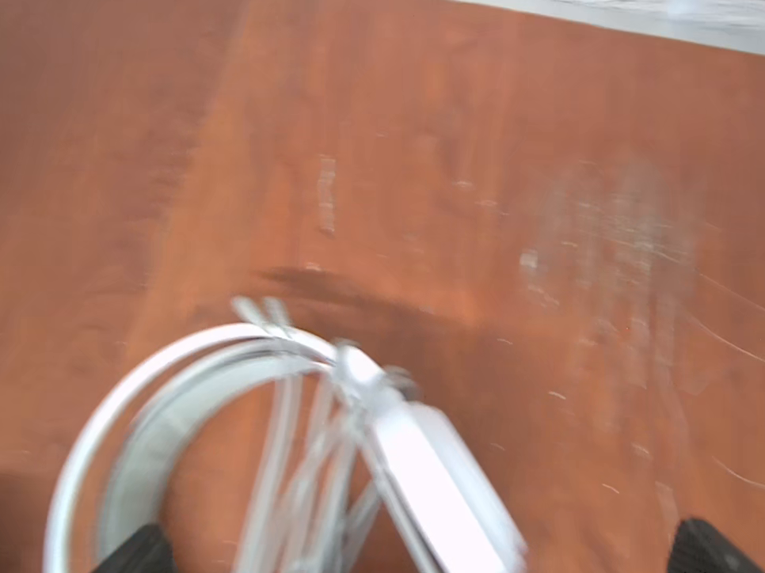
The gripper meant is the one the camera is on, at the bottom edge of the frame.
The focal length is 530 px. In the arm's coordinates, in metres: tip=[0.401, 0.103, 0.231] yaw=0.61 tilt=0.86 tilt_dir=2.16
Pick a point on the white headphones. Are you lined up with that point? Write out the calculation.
White headphones: pixel (433, 491)
Where the gripper would land if it went straight down: (407, 515)
Offset right in the image ≈ 0.011 m
Offset up in the image ≈ 0.008 m
Image right, in the arm's axes = (cos(yaw), sin(yaw)) = (cos(0.61), sin(0.61)) = (0.820, 0.573)
Image up, in the arm's axes = (-sin(yaw), cos(yaw)) = (-0.573, 0.820)
Move = offset right · image right + offset up · image up = 0.011 · (0.820, 0.573) + 0.008 · (-0.573, 0.820) = (0.004, 0.013) m
Goal = tip + move = (0.401, 0.103) + (0.004, 0.013) = (0.405, 0.116) m
Length of the move = √(0.004² + 0.013²) = 0.014 m
Lined up (within 0.02 m)? 0.014 < 0.02, so yes
